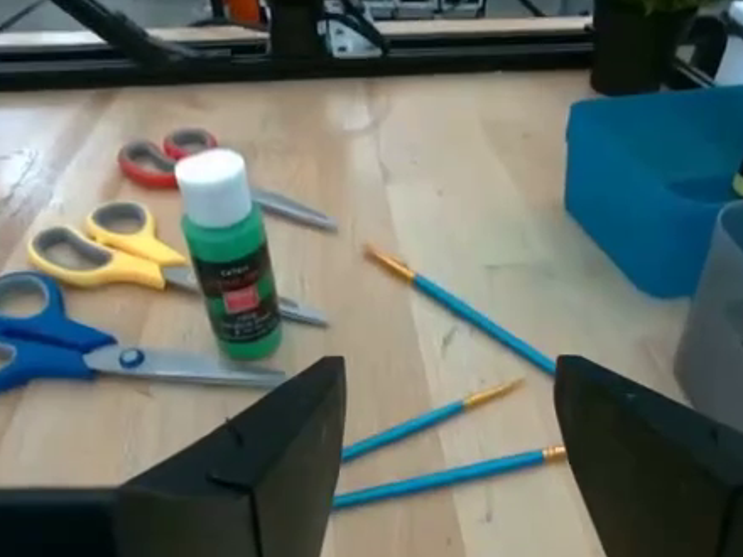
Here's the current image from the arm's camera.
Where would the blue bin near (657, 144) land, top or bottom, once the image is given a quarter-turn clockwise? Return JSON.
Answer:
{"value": "bottom"}
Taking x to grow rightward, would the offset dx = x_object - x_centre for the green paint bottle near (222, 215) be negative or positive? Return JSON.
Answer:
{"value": "negative"}
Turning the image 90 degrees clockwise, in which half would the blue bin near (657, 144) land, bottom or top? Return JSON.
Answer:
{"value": "bottom"}
